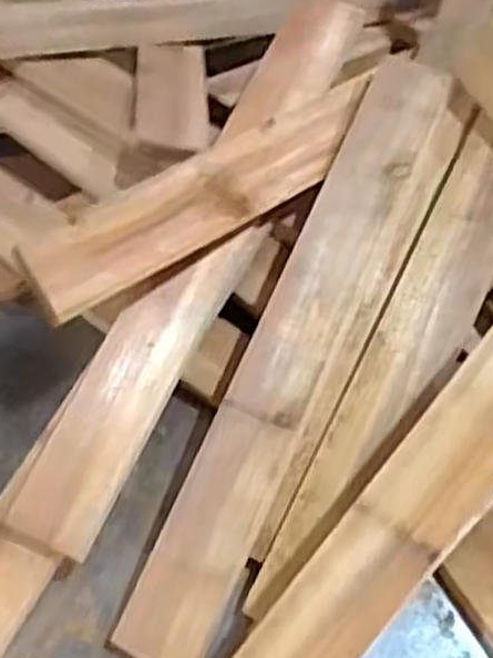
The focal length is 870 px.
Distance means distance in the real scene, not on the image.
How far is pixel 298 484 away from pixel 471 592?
0.443 feet

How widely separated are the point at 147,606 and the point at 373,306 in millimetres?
272

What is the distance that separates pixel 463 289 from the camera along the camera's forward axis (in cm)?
63.9

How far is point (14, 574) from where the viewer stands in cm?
58.4

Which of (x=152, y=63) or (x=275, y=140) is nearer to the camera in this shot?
(x=275, y=140)

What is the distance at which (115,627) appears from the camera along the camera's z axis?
0.579 meters

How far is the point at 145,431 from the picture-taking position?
0.616 metres

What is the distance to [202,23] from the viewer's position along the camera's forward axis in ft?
2.732

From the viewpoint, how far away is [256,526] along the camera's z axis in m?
0.590

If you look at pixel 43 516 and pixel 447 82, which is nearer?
pixel 43 516

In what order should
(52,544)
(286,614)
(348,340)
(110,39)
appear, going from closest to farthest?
(286,614)
(52,544)
(348,340)
(110,39)

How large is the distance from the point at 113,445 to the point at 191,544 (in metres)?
0.088

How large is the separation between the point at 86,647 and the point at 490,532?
29.1 centimetres

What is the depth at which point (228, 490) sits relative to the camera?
1.950 feet

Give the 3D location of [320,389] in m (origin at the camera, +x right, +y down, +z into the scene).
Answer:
(0.054, 0.044, 0.628)

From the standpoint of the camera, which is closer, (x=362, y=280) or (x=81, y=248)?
(x=81, y=248)

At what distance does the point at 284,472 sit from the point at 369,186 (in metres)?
0.224

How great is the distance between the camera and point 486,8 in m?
0.710

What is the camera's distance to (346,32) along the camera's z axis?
75.4 centimetres

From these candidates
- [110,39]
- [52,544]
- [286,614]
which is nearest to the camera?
[286,614]

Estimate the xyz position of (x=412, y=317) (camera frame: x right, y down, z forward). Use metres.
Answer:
(0.120, -0.008, 0.633)

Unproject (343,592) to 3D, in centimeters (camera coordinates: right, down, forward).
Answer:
(5.8, 15.6, 50.9)

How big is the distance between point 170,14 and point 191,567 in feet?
1.705
